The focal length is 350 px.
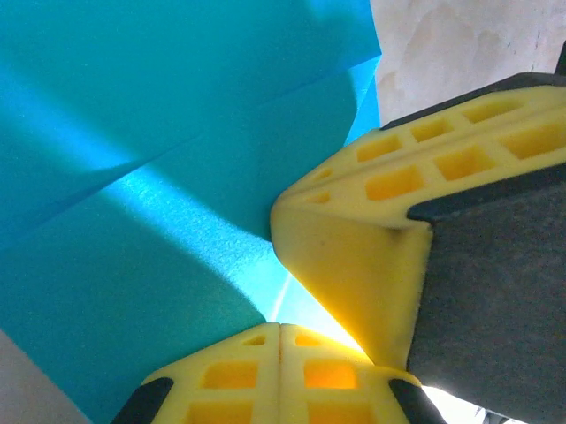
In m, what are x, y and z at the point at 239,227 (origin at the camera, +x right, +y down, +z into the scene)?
(-0.008, 0.003, 0.077)

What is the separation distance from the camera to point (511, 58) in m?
0.148

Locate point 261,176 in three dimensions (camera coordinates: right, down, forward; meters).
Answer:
(-0.004, -0.009, 0.078)

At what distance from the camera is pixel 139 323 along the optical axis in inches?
2.66

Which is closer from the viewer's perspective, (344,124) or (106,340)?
(106,340)

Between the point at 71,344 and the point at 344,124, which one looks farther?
the point at 344,124

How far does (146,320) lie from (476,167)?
68 millimetres

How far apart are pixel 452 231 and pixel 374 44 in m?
0.062

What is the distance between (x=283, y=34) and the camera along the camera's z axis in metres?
0.074

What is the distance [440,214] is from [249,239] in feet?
0.140

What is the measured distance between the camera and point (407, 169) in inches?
2.61

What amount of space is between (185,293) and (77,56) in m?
0.047

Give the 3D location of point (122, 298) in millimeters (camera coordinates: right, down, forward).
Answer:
(-29, 16, 64)

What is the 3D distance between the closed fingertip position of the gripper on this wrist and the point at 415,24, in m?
0.099

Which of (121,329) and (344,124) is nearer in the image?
(121,329)

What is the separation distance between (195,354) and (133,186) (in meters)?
0.038

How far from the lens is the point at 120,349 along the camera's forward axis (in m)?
0.066

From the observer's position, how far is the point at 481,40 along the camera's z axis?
0.421ft

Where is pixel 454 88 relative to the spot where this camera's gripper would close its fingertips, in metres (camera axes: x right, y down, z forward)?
(0.063, -0.080, 0.031)

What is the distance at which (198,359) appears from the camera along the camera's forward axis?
7.2cm

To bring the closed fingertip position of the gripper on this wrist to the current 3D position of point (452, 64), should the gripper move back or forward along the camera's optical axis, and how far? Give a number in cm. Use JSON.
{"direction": "forward", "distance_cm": 2.6}

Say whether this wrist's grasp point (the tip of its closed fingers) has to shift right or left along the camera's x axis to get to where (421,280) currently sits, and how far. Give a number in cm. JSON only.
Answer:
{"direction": "right", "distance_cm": 2.2}

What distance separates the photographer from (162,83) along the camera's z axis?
0.061m

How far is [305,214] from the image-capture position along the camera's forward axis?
69 mm
